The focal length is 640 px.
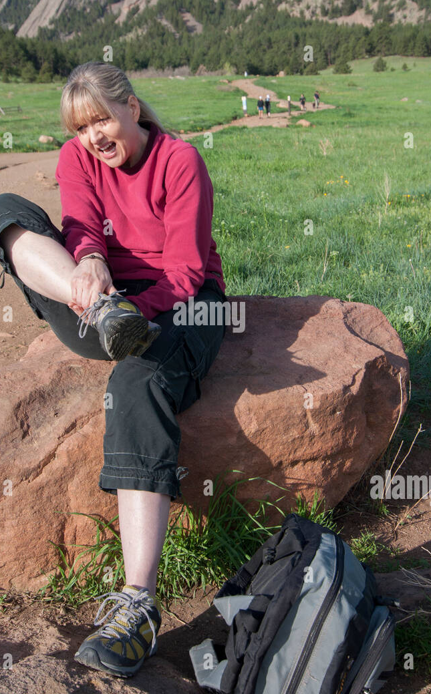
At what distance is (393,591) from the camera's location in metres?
2.48

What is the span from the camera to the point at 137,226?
3037 millimetres

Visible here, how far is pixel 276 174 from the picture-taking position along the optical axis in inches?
449

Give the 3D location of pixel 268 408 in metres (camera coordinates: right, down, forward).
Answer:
(0.23, 0.26, 2.75)

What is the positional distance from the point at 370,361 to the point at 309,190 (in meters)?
7.25

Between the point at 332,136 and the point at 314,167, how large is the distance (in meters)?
6.43

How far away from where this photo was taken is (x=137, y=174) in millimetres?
2988

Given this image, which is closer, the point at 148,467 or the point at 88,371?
the point at 148,467

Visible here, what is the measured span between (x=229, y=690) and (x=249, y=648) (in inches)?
6.0

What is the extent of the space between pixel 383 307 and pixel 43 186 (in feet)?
23.7

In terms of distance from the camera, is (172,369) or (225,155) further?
(225,155)

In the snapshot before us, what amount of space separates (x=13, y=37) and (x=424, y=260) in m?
60.9

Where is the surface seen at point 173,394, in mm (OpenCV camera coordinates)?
(-159, 179, 2403)

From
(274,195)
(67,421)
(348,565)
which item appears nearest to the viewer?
(348,565)

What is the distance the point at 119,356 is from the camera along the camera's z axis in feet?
7.57

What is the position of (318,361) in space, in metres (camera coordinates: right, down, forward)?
(0.49, 0.07, 3.06)

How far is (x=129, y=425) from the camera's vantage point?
222 cm

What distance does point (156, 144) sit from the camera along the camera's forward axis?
298 cm

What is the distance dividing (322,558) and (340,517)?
1174 millimetres

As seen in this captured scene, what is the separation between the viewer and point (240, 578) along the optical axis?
7.50ft

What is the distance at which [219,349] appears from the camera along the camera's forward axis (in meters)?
3.05

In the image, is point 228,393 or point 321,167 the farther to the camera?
point 321,167

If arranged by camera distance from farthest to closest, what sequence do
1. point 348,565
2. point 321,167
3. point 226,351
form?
point 321,167 > point 226,351 > point 348,565
